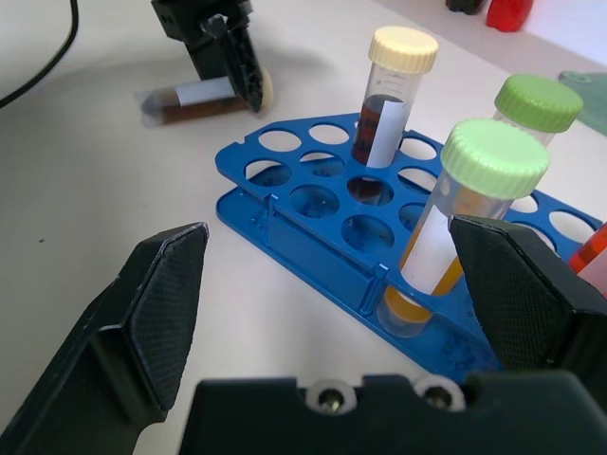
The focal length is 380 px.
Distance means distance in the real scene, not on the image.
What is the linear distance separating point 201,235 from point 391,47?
14.7cm

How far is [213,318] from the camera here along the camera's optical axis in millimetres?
202

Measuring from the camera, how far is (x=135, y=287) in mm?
66

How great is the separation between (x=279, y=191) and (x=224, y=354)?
91 mm

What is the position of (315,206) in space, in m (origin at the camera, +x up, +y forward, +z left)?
(0.012, 0.221, -0.009)

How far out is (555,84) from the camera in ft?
0.593

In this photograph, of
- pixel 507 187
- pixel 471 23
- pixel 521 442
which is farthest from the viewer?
pixel 471 23

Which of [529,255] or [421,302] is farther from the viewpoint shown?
[421,302]

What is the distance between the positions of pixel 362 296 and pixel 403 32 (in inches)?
5.60

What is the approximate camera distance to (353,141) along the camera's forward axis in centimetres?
24.5

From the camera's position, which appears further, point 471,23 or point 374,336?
point 471,23

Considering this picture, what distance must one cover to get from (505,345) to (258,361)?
13.7 cm

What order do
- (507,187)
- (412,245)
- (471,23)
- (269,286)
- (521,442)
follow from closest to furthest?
(521,442) → (507,187) → (412,245) → (269,286) → (471,23)

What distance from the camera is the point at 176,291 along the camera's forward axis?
79 millimetres

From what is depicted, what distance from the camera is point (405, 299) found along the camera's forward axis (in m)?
0.186

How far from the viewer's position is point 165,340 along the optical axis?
0.236ft

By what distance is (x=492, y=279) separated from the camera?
0.082 meters

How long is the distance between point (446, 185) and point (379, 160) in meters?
0.098

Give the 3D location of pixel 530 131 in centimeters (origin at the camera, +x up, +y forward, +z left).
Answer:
(4.5, 17.6, -10.9)

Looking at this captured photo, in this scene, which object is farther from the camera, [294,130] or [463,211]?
[294,130]

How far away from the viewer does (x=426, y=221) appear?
6.19 inches

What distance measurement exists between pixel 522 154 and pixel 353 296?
0.370 feet

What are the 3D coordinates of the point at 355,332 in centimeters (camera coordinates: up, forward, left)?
(-5.9, 21.0, -3.1)
